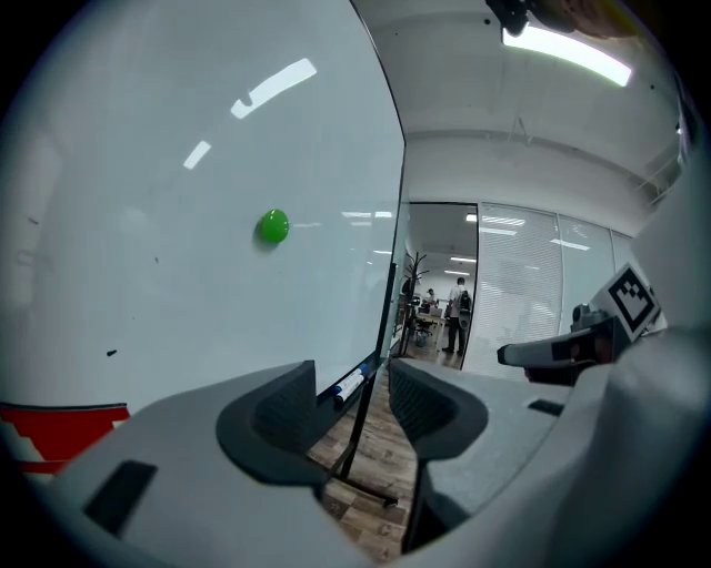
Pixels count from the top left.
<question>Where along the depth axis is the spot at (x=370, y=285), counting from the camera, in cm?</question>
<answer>40.2 centimetres</answer>
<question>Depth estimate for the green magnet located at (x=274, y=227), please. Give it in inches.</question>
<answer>5.4 inches</answer>
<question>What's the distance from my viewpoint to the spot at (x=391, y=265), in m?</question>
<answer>0.575 metres</answer>
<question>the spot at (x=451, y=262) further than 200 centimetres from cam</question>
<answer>yes</answer>
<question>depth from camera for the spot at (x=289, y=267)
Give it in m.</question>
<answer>0.169 metres</answer>
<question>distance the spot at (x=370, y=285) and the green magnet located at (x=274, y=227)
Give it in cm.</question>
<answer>29.3 centimetres</answer>
